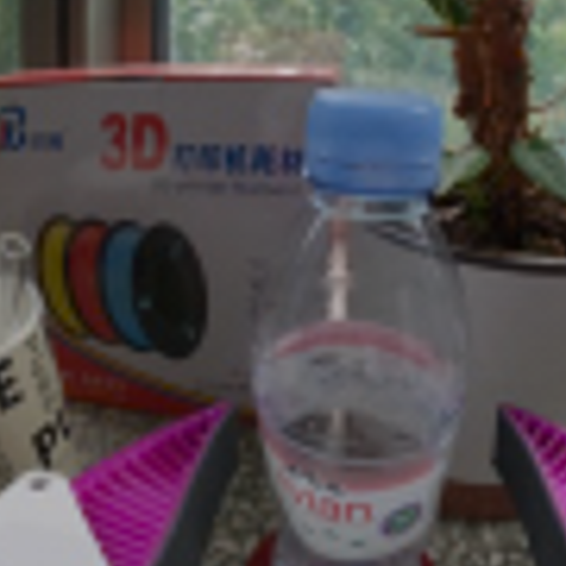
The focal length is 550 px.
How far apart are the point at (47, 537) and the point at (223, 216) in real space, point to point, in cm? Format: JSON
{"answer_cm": 20.4}
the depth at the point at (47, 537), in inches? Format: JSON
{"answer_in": 3.5}
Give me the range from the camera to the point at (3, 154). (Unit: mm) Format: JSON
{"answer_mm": 277}
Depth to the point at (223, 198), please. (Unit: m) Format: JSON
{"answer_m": 0.270}
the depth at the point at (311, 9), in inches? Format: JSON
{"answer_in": 21.7}
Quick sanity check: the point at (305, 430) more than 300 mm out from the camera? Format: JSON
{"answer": false}
